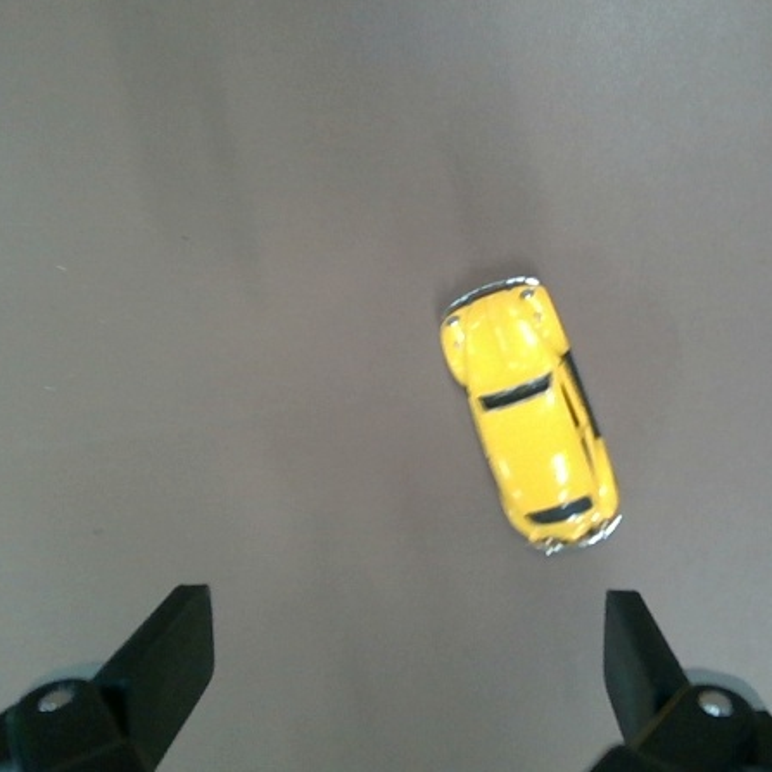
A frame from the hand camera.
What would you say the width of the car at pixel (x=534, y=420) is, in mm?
42 millimeters.

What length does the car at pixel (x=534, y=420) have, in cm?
10.9 centimeters.

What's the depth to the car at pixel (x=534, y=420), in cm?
24.4 centimeters.

